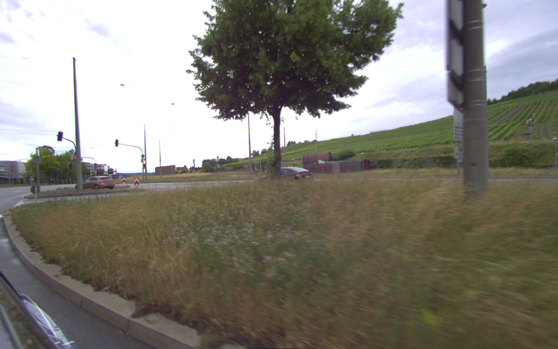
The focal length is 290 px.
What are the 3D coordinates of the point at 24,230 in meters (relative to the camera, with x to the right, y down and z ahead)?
(-6.31, 1.39, 7.32)

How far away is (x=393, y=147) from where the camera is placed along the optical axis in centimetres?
7614

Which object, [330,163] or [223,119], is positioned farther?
[330,163]

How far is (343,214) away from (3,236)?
8.78 meters

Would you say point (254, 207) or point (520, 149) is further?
point (520, 149)

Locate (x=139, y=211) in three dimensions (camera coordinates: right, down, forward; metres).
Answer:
(-3.39, 0.92, 7.31)

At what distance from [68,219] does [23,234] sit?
0.98 metres

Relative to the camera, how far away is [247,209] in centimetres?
614

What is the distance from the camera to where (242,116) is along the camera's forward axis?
10328mm

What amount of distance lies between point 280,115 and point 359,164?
55.1 metres

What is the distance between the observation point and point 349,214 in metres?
5.62

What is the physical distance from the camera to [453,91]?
16.1 feet

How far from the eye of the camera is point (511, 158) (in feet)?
139

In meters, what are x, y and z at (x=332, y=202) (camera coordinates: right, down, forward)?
(1.18, 0.57, 5.86)

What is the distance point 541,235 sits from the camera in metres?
3.36

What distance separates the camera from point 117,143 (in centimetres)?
4429

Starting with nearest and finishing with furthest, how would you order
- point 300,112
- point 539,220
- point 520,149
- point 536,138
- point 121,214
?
point 539,220
point 121,214
point 300,112
point 520,149
point 536,138

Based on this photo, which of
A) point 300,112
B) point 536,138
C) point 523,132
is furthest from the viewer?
point 523,132

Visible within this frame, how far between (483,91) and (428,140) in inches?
3231

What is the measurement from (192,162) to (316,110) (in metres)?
63.5

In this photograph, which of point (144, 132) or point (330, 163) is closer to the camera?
point (144, 132)

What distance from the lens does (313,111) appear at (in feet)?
31.6

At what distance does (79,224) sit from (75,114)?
2452 centimetres
